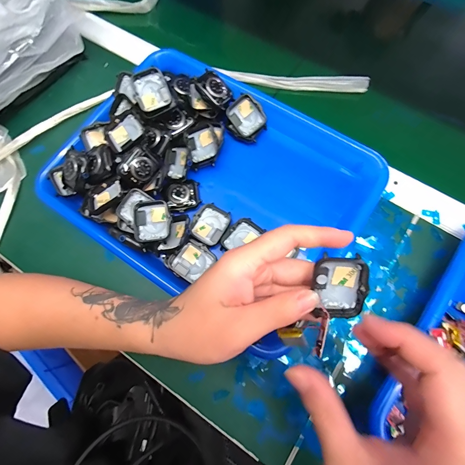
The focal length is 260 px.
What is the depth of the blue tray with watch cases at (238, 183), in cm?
28.0
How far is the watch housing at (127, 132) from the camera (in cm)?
28.2
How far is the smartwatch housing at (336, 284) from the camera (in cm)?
18.5
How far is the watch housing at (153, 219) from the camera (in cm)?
27.4
